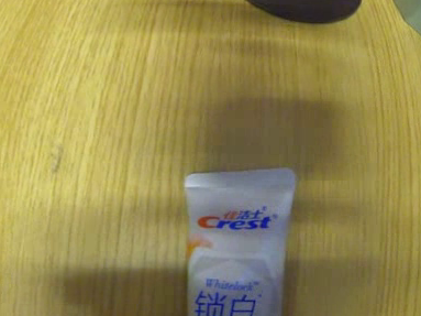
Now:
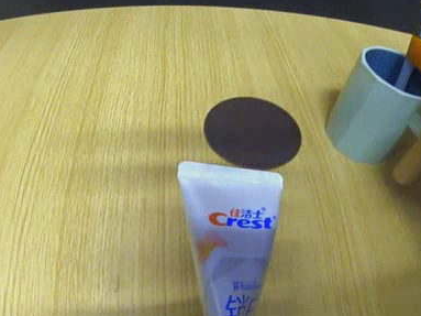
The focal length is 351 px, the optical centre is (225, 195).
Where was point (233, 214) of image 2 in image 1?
moved
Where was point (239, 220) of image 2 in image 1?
moved
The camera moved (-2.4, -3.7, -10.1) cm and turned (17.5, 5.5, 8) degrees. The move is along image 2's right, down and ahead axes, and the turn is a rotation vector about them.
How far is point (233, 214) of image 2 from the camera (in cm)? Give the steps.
Match in image 1: it moved, so can't triangulate
Estimated depth ≈ 11.7 cm
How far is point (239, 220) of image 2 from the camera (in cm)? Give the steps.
Match in image 1: it moved, so can't triangulate
Estimated depth ≈ 11.7 cm
